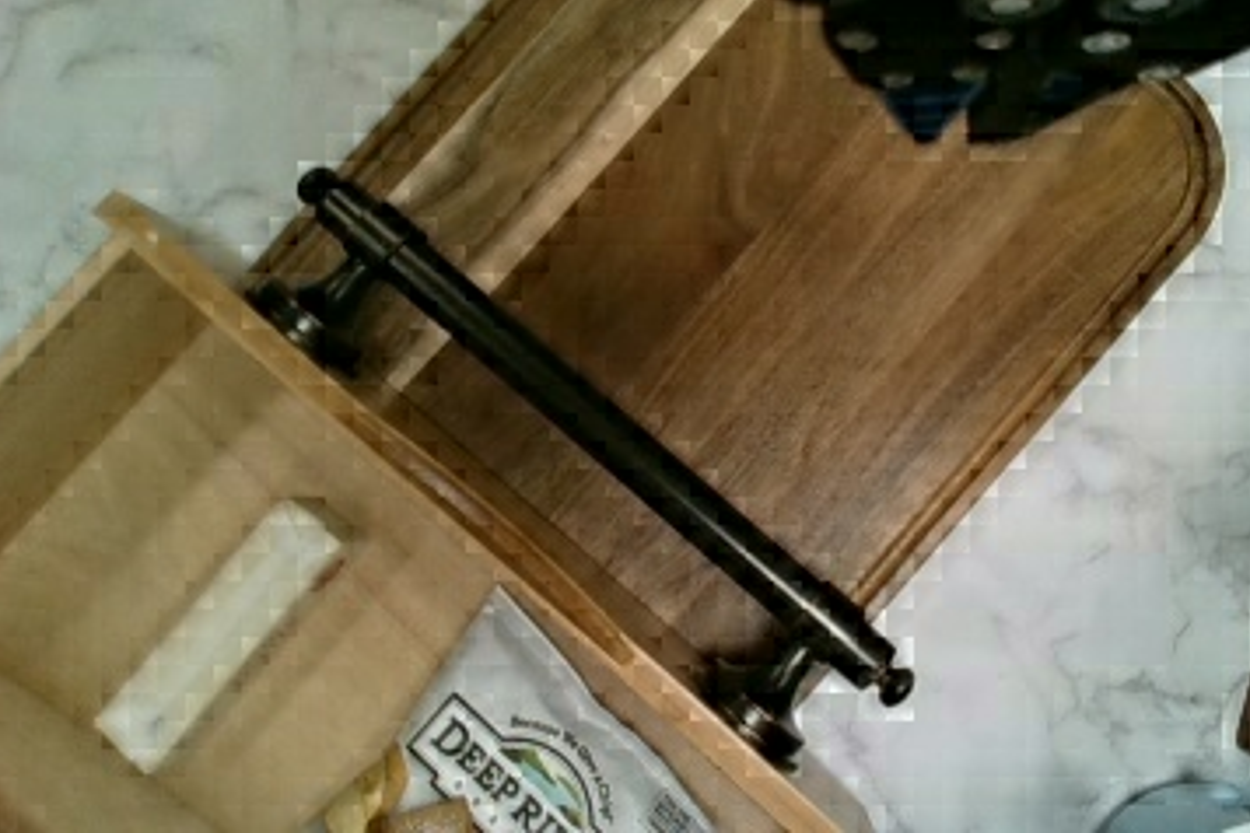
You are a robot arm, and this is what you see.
Query: For my lab report, what is the width of the butter? Report lengths in inches.
Result: 1.1 inches
